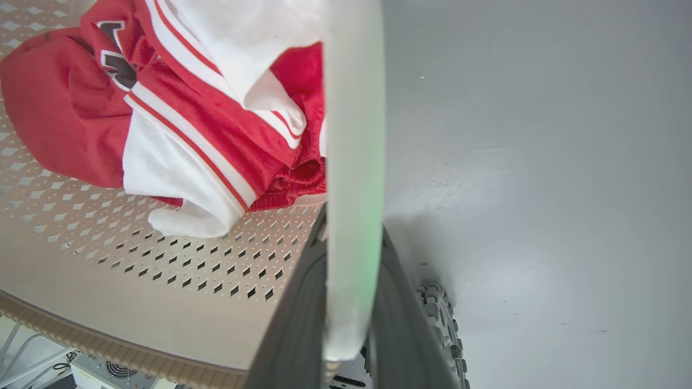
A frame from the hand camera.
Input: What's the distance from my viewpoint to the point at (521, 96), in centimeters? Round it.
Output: That's 30 centimeters.
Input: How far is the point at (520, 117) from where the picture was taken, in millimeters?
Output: I'd say 311 millimeters.
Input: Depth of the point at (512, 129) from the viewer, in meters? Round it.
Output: That's 0.32 meters.
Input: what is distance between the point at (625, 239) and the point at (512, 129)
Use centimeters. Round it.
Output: 24 centimeters or so.
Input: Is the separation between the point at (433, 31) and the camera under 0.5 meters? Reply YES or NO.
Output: YES
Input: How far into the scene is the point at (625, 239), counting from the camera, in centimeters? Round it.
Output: That's 35 centimeters.
